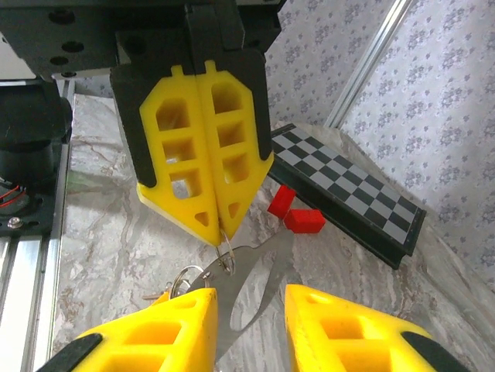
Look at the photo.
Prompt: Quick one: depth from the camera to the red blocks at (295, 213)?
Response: Looks like 49.7 cm.

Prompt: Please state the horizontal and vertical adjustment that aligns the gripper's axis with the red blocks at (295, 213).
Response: Go 7.7 cm to the right and 18.0 cm down.

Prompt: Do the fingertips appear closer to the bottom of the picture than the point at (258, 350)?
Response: No.

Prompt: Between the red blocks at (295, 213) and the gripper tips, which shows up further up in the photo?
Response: In the photo, the red blocks at (295, 213) appears further up.

